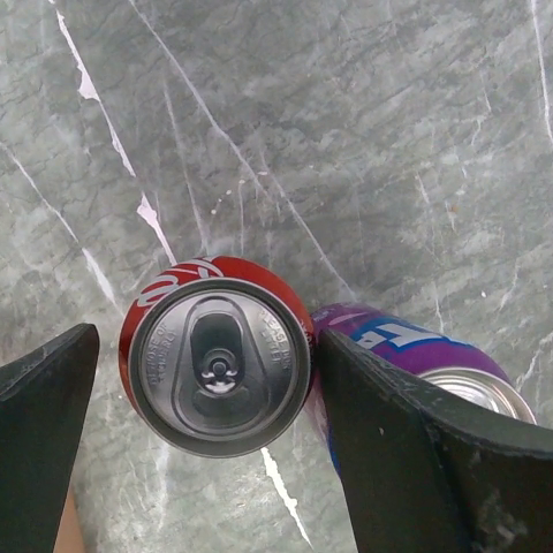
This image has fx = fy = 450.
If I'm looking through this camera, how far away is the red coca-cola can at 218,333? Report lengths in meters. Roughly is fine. That's 0.13 m.
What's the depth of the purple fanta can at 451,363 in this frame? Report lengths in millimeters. 136 mm, roughly.
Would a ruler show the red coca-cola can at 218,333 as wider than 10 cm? no
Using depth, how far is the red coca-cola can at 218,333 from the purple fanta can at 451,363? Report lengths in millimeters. About 71 mm.
